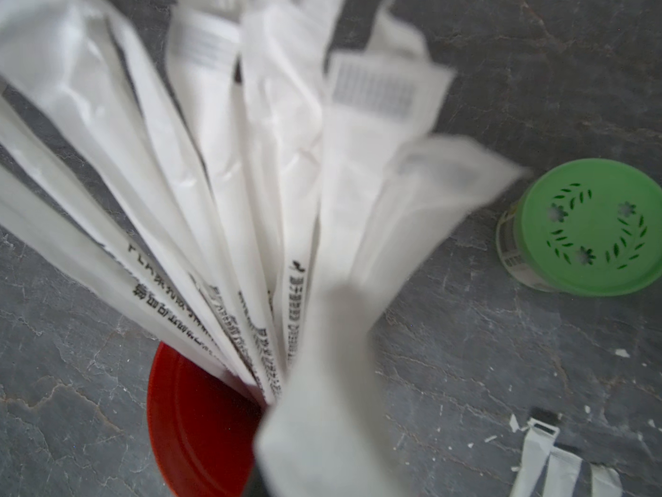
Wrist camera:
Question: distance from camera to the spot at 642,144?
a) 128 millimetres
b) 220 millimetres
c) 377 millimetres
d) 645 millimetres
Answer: b)

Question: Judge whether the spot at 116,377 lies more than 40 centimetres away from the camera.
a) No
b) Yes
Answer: a)

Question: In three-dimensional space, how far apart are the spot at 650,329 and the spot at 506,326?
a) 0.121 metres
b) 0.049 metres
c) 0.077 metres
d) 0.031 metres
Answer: c)

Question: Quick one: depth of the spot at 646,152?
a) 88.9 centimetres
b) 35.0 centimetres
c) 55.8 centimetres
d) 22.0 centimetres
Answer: d)

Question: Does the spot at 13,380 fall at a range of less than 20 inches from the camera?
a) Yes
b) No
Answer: a)

